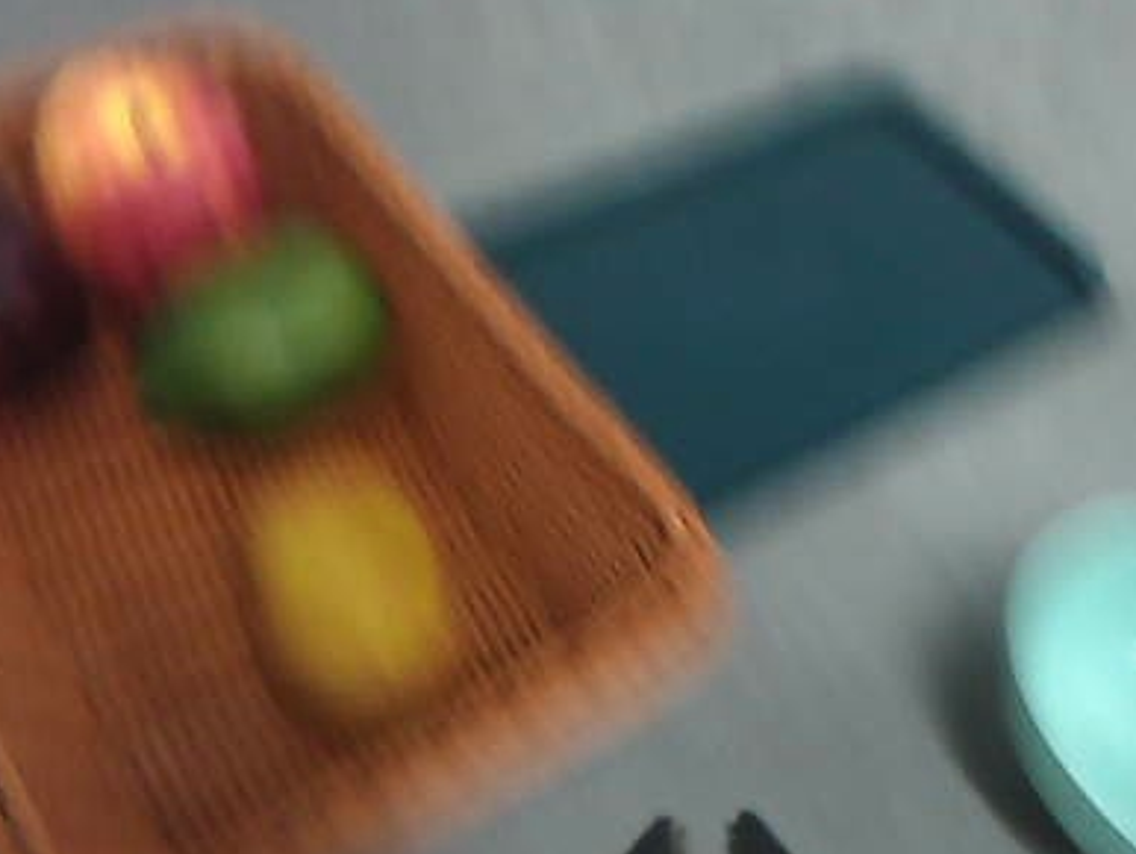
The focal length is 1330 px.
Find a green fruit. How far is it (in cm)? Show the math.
Position in the image: (278, 328)
Endpoints: (144, 403), (373, 275)
Apparent size = sqrt((373 - 144)^2 + (403 - 275)^2) = 262 px
Real size: about 8.2 cm
Depth = focal length * real size / apparent size = 1330 * 8.2 / 262 = 41.6 cm
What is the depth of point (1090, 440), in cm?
51.5
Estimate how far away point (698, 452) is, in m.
0.481
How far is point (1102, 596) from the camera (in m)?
0.425
